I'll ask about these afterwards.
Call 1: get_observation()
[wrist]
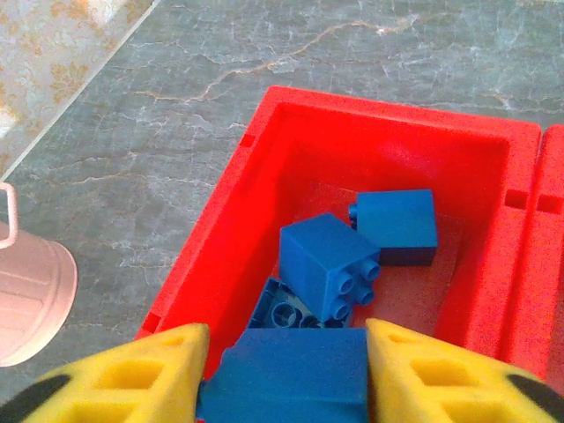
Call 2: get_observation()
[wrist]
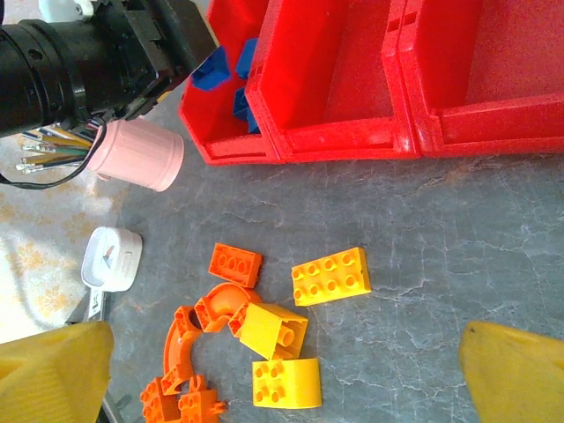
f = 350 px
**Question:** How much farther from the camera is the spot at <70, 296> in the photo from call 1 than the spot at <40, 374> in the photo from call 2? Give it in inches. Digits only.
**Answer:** 6.9

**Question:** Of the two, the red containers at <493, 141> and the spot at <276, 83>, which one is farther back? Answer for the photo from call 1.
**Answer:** spot at <276, 83>

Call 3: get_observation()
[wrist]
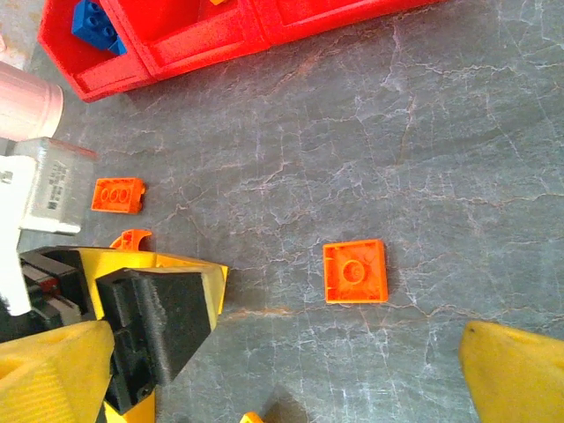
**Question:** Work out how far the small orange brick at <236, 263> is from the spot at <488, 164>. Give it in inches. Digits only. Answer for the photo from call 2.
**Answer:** 8.9

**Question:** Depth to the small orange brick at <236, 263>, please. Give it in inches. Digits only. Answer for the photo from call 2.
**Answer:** 13.0

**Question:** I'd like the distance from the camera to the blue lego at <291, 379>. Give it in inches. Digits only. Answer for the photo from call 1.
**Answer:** 3.2

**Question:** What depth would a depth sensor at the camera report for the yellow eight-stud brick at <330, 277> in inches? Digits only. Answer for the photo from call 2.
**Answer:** 10.1

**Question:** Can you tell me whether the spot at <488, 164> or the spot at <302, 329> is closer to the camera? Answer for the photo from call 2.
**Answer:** spot at <488, 164>

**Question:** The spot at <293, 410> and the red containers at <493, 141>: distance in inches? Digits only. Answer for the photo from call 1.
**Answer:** 4.8

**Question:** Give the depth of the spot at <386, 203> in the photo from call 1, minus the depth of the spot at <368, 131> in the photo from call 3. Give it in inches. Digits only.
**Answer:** -1.1

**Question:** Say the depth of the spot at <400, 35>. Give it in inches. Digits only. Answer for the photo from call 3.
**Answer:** 8.1

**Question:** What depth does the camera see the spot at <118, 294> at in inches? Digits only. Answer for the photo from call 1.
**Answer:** 9.3

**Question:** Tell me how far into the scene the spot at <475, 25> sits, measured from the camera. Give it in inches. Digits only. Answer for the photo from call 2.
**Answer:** 9.1

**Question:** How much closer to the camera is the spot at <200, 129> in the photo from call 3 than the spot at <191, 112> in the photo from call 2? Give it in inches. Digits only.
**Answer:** 2.5

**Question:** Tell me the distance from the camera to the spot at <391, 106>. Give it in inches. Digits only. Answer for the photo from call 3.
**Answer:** 7.9

